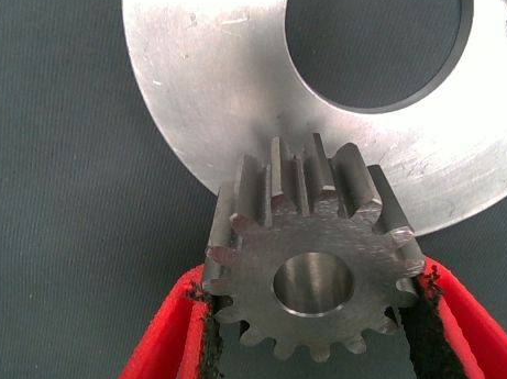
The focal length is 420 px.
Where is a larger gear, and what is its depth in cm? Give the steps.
Pixel: (286, 281)
Endpoints: (212, 229), (420, 272)
Size in the image = sqrt((420 - 212)^2 + (272 - 229)^2) = 212 px
Physical size: about 4.0 cm
Distance = focal length * physical size / size in the image = 420 * 4.0 / 212 = 7.9 cm
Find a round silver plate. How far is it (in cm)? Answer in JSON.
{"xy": [455, 146], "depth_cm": 12.4}
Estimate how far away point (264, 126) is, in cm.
12.2
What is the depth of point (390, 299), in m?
0.081
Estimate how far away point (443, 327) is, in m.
0.071
